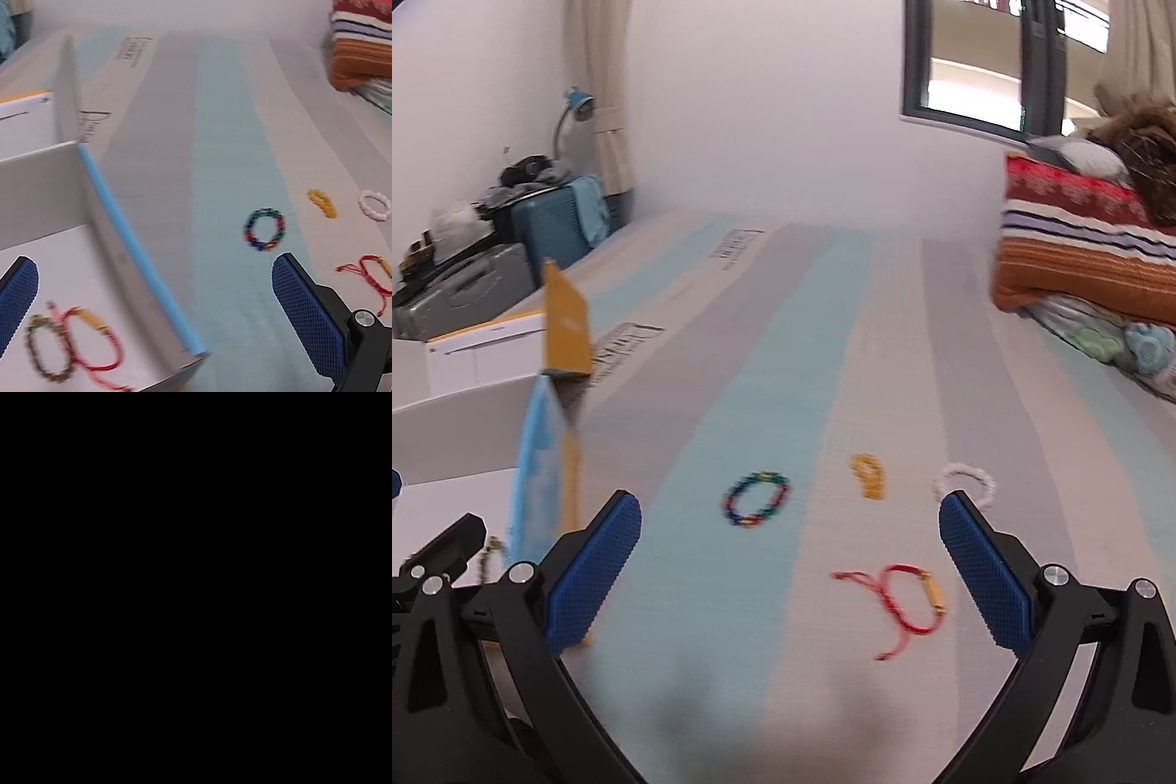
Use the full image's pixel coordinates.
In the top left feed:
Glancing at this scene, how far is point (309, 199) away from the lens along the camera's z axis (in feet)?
1.391

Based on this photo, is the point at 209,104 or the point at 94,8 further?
the point at 94,8

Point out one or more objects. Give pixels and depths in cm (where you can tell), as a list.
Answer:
- red cord bracelet (97, 343)
- open white box (137, 263): 18.6 cm
- brown bead bracelet (47, 353)

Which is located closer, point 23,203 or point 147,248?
point 23,203

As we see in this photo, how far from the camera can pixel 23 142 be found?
1.391 feet

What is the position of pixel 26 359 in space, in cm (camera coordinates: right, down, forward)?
(-15.2, 15.8, 20.9)

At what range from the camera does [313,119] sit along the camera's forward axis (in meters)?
0.660

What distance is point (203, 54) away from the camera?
923mm

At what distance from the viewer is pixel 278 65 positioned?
90.9 centimetres

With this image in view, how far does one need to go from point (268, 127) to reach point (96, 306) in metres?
0.488

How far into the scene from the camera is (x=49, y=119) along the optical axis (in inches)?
17.41

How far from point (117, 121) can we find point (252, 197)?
0.312m

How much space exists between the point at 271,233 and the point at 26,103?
43.6cm

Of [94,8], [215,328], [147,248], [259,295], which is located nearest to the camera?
[215,328]

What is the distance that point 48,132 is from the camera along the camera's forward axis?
1.459 feet

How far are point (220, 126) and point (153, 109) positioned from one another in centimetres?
15.1

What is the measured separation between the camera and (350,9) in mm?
751

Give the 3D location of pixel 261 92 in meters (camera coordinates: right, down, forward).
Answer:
(0.184, -0.275, 0.743)
